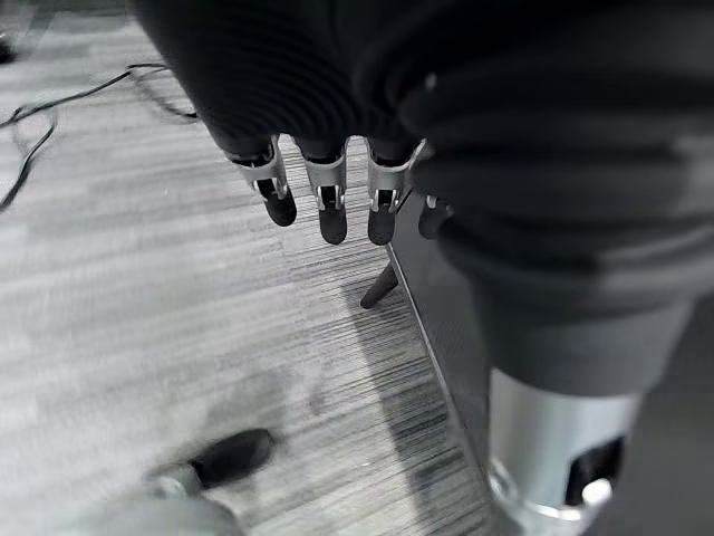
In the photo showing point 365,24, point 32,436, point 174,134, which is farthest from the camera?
point 174,134

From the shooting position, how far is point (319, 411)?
57.4 cm

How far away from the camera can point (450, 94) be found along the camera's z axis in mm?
53

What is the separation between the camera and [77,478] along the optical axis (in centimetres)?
47.4

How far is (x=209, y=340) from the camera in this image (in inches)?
22.21

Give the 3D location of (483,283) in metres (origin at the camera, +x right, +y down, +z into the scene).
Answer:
(0.021, -0.001, 0.061)

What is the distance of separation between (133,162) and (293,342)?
437 mm

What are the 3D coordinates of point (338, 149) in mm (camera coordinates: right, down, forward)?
(-10, -53, 130)

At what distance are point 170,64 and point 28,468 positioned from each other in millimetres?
641

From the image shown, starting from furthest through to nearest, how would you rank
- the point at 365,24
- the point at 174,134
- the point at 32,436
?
the point at 174,134 → the point at 32,436 → the point at 365,24

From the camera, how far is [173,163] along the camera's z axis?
0.642 metres

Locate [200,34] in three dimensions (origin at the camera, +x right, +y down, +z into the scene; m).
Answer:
(-0.028, -0.044, 0.060)

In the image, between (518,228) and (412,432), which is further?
(412,432)

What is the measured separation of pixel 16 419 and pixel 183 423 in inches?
8.63

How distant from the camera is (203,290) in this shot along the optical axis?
0.584 meters

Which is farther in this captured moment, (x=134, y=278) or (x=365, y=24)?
(x=134, y=278)

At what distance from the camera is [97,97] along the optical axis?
648mm

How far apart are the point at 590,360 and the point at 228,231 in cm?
64.2

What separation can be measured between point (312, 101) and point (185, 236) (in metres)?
0.613

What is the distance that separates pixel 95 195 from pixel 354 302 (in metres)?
0.480

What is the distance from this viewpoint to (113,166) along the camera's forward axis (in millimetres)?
617

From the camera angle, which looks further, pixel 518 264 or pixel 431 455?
pixel 431 455

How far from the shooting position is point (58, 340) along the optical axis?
1.701ft
